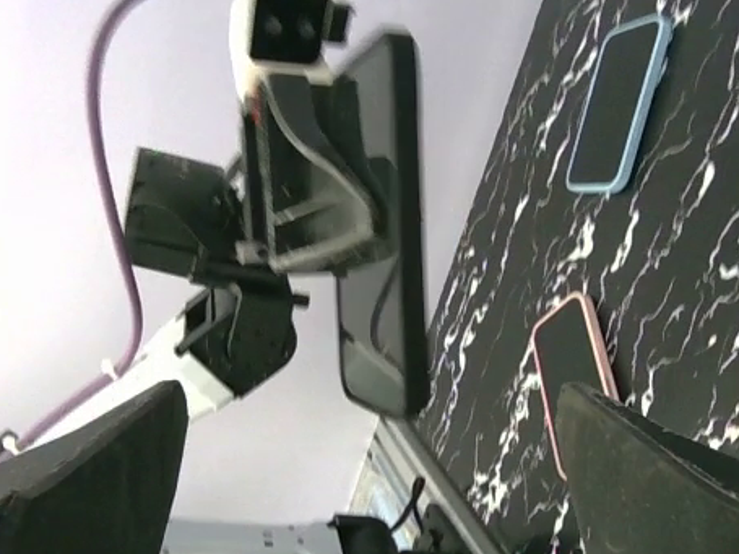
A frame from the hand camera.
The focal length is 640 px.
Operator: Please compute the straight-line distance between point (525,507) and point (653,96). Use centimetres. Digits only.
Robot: 37.7
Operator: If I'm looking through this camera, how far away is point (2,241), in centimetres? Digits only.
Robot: 71.0
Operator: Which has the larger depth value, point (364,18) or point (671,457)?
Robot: point (364,18)
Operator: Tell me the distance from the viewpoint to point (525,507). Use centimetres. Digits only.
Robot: 56.7
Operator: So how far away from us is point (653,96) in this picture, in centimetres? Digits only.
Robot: 54.0
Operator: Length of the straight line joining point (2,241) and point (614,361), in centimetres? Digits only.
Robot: 64.9
